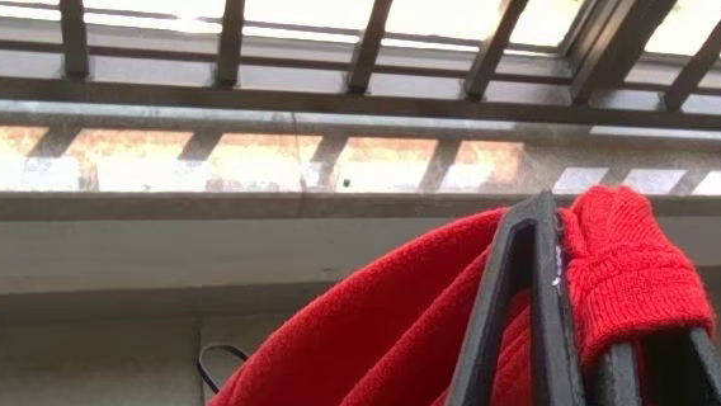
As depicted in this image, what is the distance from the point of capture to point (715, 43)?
88.6 cm

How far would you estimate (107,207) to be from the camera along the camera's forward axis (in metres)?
0.821

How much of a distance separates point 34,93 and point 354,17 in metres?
0.306

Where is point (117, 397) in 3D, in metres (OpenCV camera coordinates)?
(-0.270, 0.223, 0.979)

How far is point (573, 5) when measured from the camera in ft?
3.005

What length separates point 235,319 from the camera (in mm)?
1070

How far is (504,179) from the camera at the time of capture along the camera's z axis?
91.8cm

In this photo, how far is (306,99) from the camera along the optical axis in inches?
33.80

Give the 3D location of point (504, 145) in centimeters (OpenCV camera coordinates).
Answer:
(16.8, -6.6, 94.4)

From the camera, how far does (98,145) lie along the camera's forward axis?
0.832 meters

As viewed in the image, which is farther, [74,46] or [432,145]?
[432,145]

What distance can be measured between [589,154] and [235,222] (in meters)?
0.417

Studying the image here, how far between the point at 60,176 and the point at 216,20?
21.2cm

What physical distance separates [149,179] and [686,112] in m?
0.616

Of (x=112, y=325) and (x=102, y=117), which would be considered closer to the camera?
(x=102, y=117)

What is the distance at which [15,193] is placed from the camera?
2.591 feet
